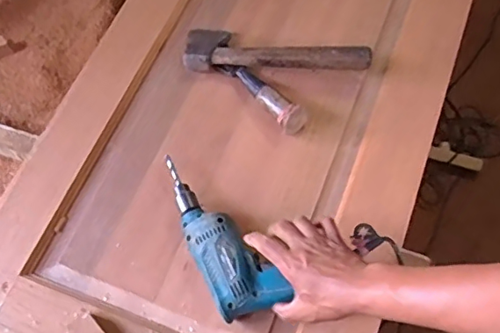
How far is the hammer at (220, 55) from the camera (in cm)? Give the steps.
Edges: (184, 50), (371, 50)
Real span across the view ≈ 31.2 cm
Span in pixels = 371 − 184 = 187 px
Focal length ≈ 530 px
Distance from the camera = focal length × real span ÷ span in pixels = 530 × 31.2 ÷ 187 = 88.4 cm
